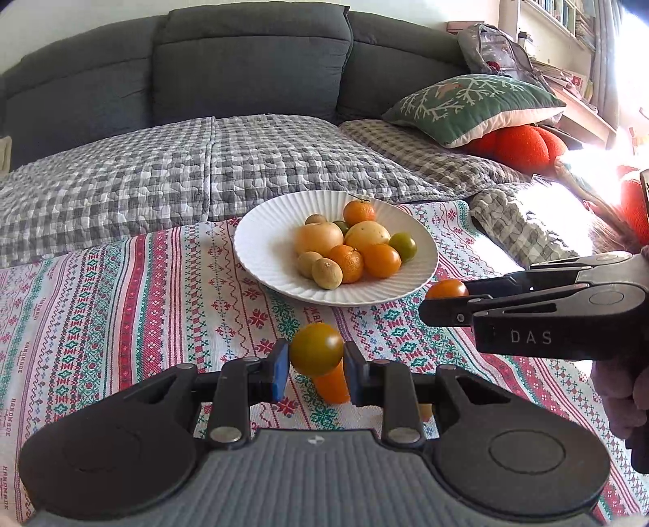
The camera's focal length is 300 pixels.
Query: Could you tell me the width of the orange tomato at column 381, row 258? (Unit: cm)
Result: 3.5 cm
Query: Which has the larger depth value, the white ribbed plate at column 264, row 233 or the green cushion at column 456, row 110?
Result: the green cushion
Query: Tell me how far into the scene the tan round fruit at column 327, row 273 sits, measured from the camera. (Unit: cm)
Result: 26.2 cm
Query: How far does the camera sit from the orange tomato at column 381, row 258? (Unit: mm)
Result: 281 mm
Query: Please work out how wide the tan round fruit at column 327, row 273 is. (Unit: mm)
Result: 30 mm
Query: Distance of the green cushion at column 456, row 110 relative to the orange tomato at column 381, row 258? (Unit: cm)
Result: 44.9 cm
